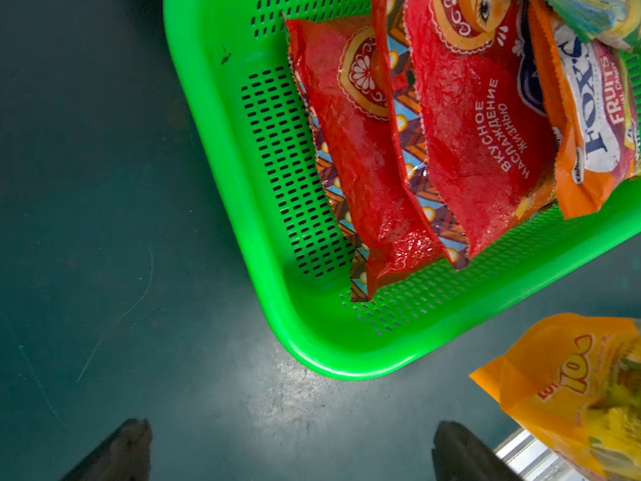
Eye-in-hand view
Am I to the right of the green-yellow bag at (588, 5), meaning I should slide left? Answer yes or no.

No.

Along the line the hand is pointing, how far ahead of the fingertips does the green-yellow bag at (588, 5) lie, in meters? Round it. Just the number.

0.15

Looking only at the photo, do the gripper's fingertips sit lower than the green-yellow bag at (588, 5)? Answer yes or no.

Yes.

